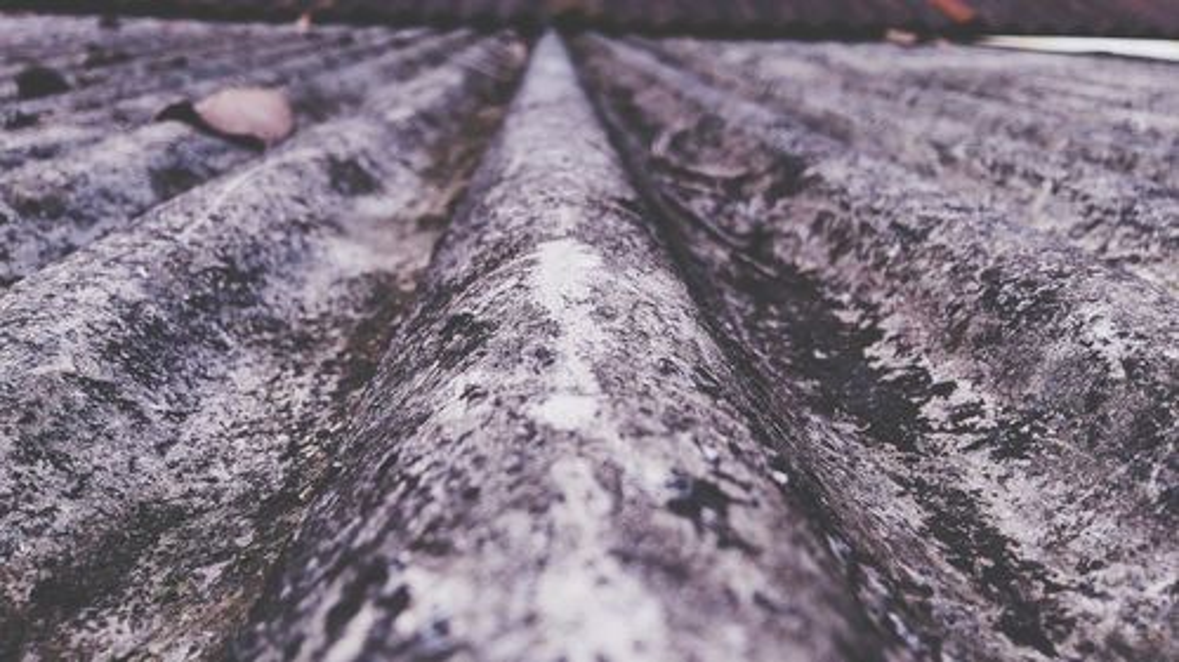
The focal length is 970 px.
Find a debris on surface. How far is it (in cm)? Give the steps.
Location: (239, 114)
Edge pixels: (161, 111), (293, 118)
Apparent size = √((293 − 161)² + (118 − 111)²) = 132 px
True size ≈ 9.5 cm
Depth = focal length × true size / apparent size = 970 × 9.5 / 132 = 69.8 cm
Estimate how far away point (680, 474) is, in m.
0.307
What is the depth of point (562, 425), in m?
0.318
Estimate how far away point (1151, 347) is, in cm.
38.3
